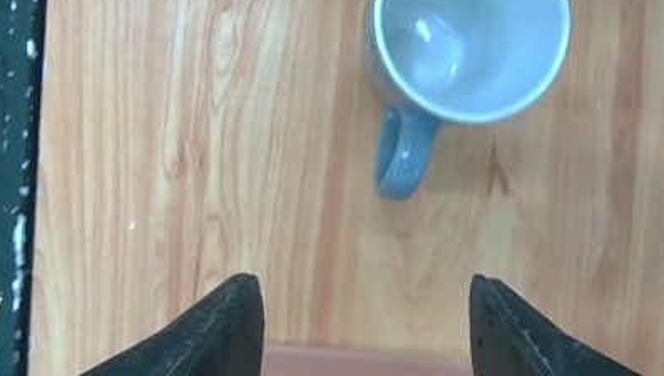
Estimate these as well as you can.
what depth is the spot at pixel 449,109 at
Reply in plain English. Roughly 25 centimetres.
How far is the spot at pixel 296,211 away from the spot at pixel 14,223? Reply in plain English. Around 12 centimetres, point to point.
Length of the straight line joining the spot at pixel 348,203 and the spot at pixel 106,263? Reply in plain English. About 11 centimetres apart.
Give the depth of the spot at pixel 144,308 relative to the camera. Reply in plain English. Its depth is about 32 centimetres.
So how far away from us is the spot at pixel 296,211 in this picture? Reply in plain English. 32 centimetres, roughly.
